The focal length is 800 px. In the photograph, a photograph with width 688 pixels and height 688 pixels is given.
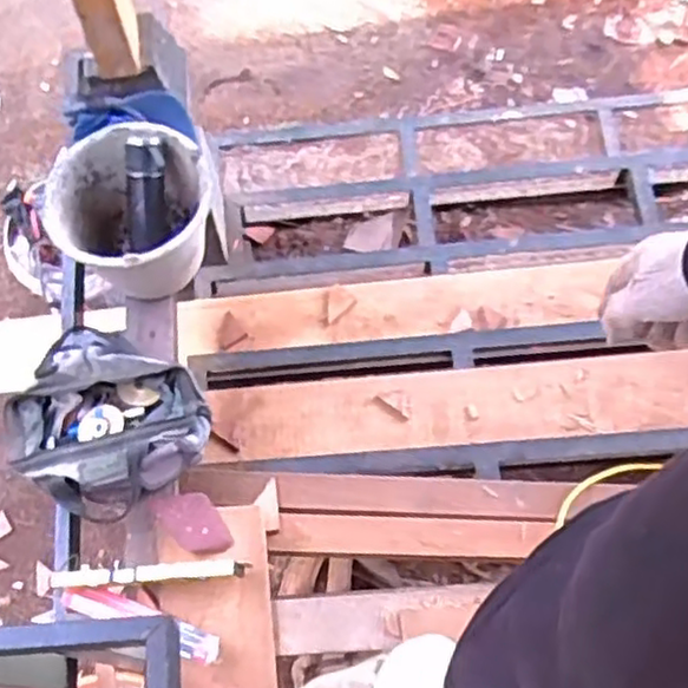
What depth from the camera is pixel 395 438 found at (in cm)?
163.4

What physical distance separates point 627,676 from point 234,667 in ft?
3.337

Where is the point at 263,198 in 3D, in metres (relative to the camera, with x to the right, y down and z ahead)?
(-0.215, -0.378, 2.185)

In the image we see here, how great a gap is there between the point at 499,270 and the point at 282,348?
555mm

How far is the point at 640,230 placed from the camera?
1985mm

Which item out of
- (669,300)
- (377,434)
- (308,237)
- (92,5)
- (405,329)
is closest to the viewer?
(669,300)

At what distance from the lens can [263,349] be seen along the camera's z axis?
5.766 feet

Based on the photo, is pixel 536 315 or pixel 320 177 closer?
pixel 536 315

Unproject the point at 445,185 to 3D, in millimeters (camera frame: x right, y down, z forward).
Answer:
(259, -405, 2217)

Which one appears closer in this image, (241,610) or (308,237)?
(241,610)

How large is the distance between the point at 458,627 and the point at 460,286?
88.2cm

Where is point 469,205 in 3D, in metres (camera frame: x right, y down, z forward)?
(0.331, -0.363, 2.286)

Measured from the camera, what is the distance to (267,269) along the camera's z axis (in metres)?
1.967

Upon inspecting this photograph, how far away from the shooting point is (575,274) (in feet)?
6.289

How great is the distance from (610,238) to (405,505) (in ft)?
3.022

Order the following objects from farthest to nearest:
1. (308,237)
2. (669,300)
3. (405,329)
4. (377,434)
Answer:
(308,237), (405,329), (377,434), (669,300)

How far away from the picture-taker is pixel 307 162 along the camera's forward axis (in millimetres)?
2367

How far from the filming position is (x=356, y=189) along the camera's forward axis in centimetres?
216.0

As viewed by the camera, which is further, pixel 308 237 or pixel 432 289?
pixel 308 237

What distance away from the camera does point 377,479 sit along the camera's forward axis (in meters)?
1.438

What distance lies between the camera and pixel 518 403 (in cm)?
165.6

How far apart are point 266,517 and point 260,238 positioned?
1.059 m

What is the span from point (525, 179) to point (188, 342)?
1.026 meters
